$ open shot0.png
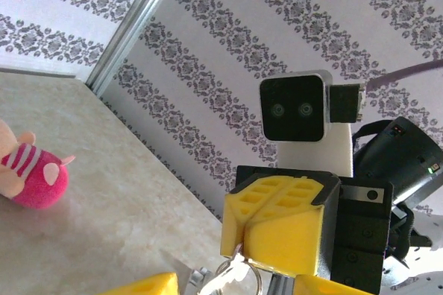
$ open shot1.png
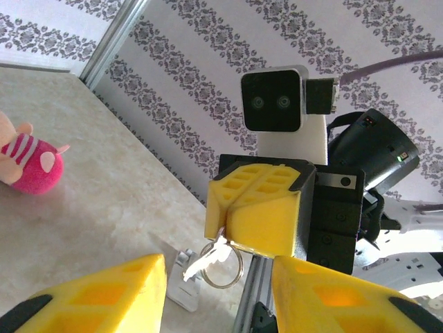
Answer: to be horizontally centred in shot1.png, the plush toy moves right.
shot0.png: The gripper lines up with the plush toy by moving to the left.
